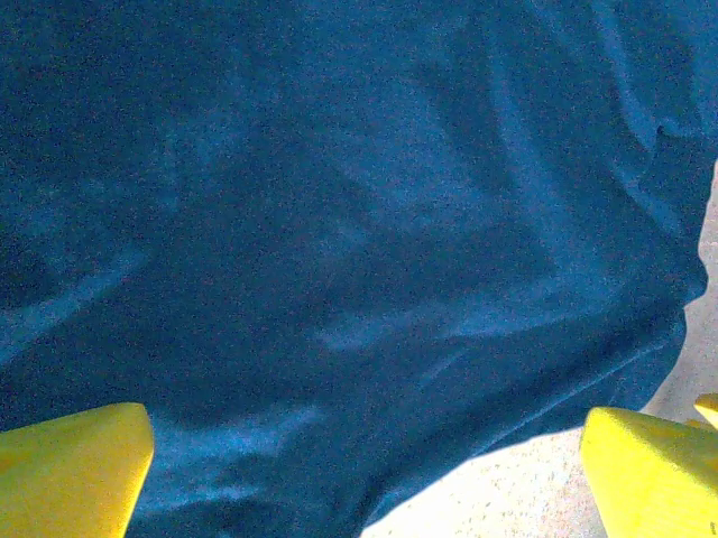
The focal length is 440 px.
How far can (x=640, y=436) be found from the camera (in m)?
0.07

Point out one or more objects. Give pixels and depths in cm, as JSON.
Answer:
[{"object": "navy shirt", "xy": [338, 224], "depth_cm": 18.4}]

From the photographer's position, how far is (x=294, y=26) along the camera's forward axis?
15.8 cm

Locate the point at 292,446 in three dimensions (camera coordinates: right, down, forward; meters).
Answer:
(-0.030, 0.079, 0.192)

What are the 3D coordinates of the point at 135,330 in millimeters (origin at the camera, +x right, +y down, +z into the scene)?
(-75, 21, 146)

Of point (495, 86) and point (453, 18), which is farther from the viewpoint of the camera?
point (495, 86)

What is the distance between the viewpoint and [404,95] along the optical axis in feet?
0.63

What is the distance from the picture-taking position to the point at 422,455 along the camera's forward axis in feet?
0.80

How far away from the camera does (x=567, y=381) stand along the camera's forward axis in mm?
314

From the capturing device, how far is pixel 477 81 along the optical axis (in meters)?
0.22

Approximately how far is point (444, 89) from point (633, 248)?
0.23 metres

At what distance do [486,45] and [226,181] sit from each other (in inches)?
5.93

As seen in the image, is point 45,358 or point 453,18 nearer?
point 45,358

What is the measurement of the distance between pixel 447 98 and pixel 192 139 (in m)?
0.12

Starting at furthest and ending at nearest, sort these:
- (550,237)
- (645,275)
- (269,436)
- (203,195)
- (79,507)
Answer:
(645,275) → (550,237) → (269,436) → (203,195) → (79,507)

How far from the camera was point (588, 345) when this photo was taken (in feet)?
1.06

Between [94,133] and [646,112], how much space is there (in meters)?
0.35

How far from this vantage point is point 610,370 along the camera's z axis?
1.095 feet
